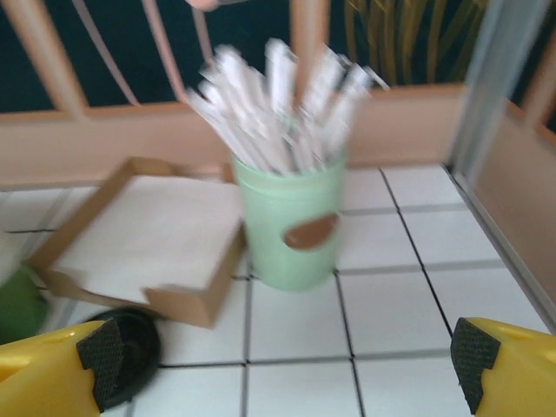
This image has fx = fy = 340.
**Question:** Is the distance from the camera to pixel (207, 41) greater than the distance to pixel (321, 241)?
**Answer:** yes

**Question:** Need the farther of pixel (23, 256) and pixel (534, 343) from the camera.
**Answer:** pixel (23, 256)

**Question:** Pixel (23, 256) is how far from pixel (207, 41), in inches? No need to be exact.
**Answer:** 15 inches

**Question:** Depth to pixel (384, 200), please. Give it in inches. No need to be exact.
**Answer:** 19 inches

